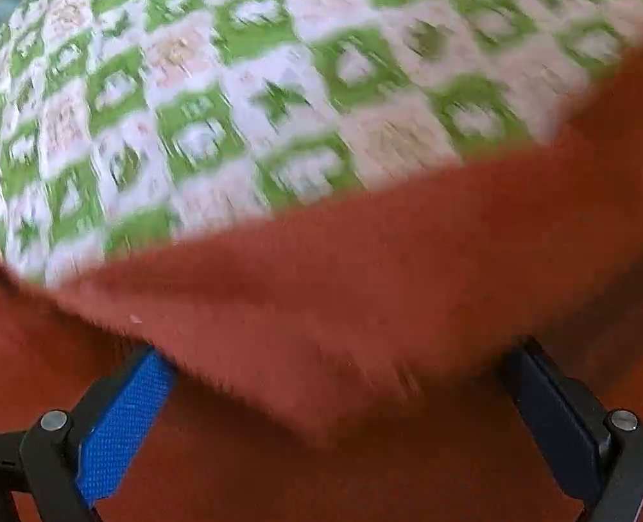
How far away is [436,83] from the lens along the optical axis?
0.164 metres

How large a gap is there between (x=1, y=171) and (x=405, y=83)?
0.861ft

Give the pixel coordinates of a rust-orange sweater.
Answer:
(412, 497)

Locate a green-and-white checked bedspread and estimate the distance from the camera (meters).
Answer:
(282, 48), 0.183 meters

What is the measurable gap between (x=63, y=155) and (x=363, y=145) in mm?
175

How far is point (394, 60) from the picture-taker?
0.169 m

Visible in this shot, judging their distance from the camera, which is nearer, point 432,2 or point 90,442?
point 90,442

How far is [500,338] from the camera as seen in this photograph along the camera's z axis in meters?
0.107

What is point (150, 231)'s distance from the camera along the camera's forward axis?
17.9 centimetres

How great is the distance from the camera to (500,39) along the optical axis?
166 mm

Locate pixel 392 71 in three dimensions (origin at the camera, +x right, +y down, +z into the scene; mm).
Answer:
(33, -88, 168)

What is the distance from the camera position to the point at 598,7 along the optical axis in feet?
0.492

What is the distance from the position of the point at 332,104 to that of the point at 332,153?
0.081 ft

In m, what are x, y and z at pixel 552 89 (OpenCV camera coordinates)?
(0.111, -0.081, 0.155)

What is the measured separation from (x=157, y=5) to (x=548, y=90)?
23.4 cm

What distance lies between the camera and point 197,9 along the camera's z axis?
194 millimetres

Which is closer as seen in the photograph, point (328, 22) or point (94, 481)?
point (94, 481)

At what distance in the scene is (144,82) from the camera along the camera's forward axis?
19.1 cm
